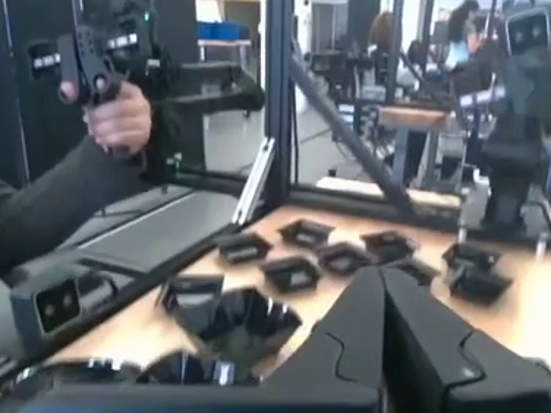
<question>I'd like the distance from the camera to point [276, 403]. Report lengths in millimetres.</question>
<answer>~34 millimetres</answer>
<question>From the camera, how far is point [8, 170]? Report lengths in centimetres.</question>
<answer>~239 centimetres</answer>
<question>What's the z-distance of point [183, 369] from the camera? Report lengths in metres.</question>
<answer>~0.36 metres</answer>
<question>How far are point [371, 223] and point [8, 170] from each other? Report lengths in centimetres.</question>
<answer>~220 centimetres</answer>
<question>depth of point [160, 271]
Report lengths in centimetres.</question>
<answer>~56 centimetres</answer>
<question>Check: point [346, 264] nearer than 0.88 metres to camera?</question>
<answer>yes</answer>
